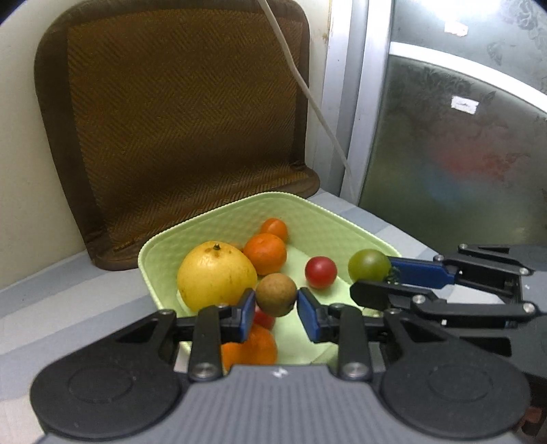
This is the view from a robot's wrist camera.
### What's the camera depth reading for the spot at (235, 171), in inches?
~14.0 inches

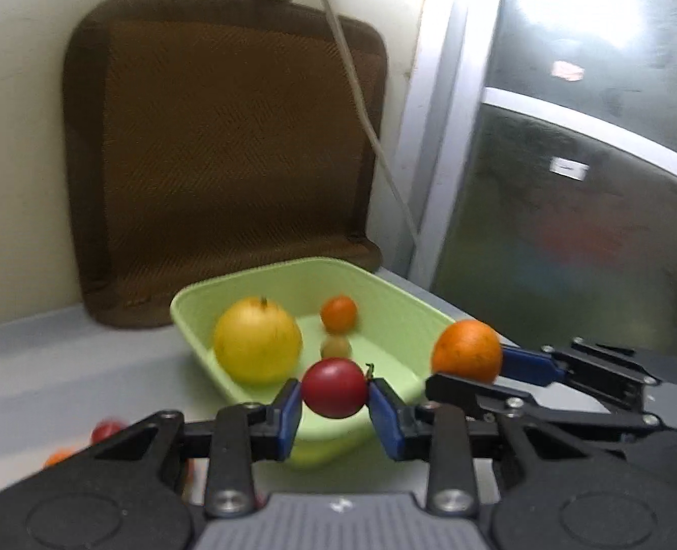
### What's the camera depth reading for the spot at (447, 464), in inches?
~2.7 inches

